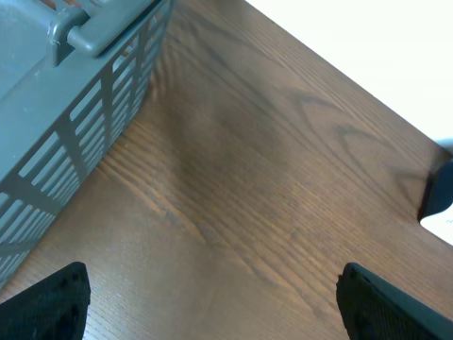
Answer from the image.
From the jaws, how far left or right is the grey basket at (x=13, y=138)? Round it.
To line the gripper up with the grey basket, it needs to move 0.06 m left.
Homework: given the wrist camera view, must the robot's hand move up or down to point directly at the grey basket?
In the wrist camera image, pointing straight at the grey basket requires the gripper to move up.
